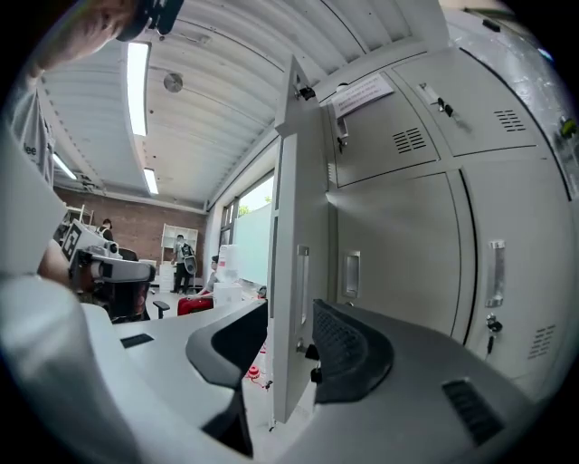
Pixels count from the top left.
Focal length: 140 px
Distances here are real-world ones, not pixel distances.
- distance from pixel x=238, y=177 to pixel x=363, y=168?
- approx 2.62 m
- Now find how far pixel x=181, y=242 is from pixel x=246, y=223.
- I get 2.57 m.
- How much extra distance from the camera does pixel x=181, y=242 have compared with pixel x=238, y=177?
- Pixel x=181, y=242 sits 1.01 m further back.
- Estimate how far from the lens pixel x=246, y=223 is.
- That's 2.62 m.
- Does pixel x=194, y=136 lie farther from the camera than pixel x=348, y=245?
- Yes
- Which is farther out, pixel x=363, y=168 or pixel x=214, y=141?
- Pixel x=214, y=141 is more distant.
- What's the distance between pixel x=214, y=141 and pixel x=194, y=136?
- Roughly 0.33 m.
